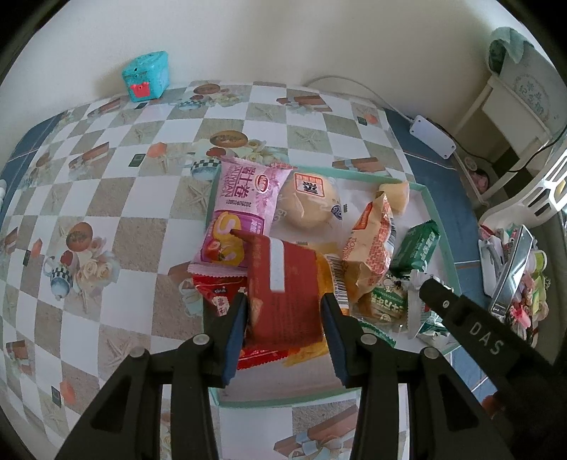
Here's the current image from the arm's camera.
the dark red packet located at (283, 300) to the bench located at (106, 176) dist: 29.1 cm
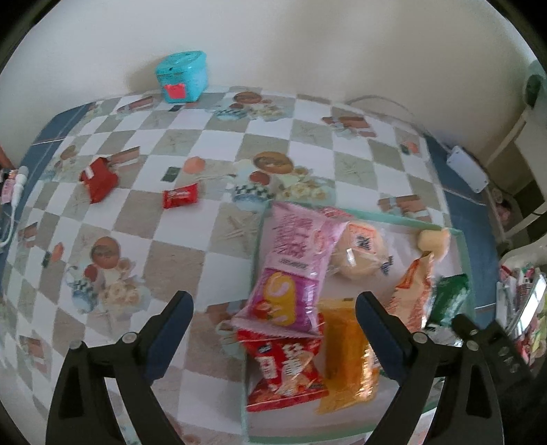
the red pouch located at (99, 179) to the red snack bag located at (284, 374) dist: 30.2 cm
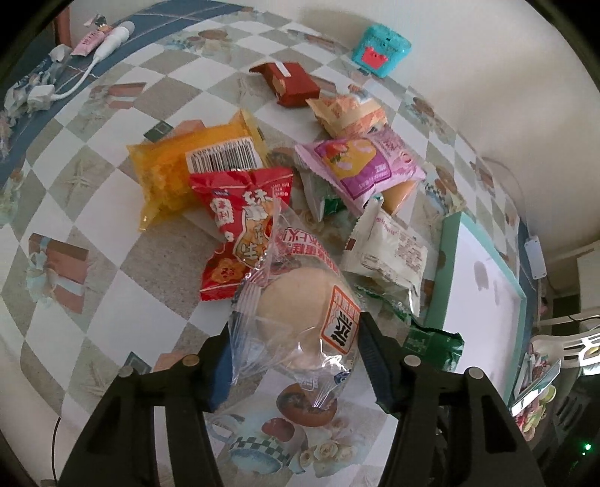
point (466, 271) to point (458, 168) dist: 18.6 cm
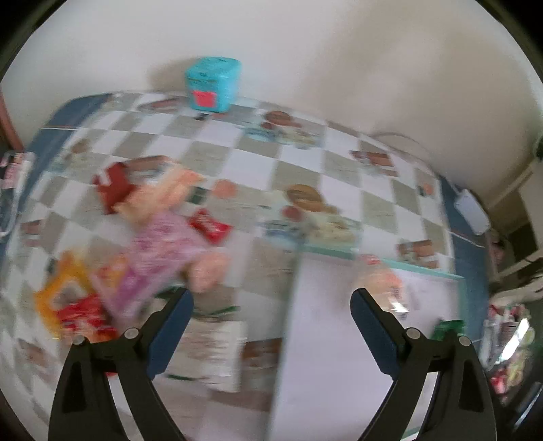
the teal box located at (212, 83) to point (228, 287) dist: 29.2 cm
